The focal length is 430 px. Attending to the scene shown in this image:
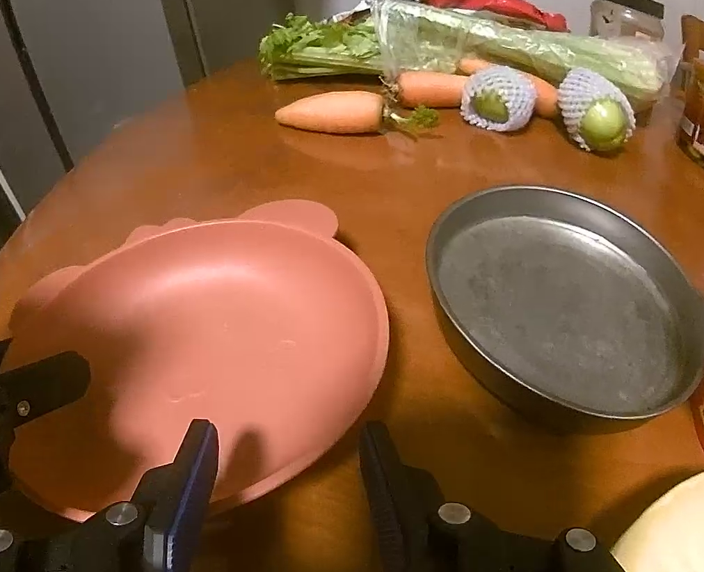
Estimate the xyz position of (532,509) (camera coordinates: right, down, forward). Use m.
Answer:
(0.063, 0.072, 0.121)

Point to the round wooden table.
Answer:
(371, 179)

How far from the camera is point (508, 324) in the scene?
174mm

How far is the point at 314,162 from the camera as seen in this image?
0.284m

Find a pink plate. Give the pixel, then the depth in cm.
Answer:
(217, 331), 17.4 cm

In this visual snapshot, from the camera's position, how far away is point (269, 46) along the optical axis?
0.373 metres

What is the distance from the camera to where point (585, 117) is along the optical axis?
27.2 cm

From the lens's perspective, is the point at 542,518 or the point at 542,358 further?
the point at 542,358

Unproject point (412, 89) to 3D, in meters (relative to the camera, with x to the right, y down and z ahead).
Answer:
(0.054, -0.162, 0.327)

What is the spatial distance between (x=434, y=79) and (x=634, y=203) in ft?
0.610

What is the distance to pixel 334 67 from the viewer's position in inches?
15.21

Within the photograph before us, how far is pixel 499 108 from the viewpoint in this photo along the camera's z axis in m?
0.294

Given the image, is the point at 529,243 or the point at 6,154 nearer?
the point at 529,243

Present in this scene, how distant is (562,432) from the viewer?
140mm

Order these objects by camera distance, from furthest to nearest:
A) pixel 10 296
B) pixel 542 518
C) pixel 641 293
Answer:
pixel 10 296 > pixel 641 293 > pixel 542 518

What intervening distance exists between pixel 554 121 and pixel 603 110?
77 mm

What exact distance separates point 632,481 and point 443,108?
0.317 metres

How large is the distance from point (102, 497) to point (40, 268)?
18.0 cm

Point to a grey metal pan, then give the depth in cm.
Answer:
[564, 295], 18.6 cm

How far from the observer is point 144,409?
0.484ft

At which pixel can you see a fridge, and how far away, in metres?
[42, 19], 0.656 metres
